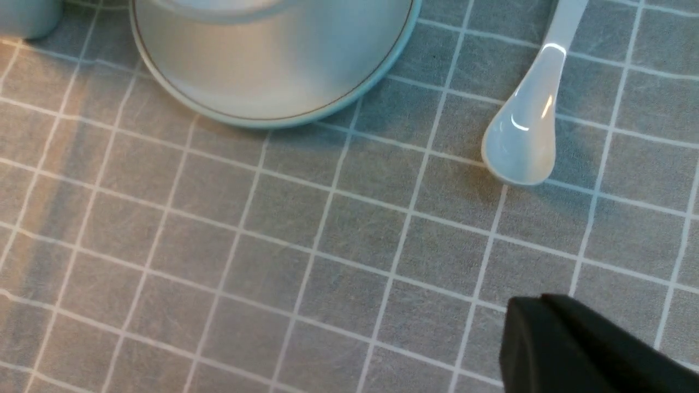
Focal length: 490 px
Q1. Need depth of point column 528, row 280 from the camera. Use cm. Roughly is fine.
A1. 28 centimetres.

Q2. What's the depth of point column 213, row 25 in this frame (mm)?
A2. 316 millimetres.

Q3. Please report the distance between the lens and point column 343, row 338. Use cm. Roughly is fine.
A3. 29 centimetres.

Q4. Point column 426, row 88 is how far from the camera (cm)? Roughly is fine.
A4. 30 centimetres.

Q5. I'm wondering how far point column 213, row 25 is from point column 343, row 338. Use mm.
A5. 211 millimetres.

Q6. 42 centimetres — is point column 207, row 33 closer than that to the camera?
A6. Yep.

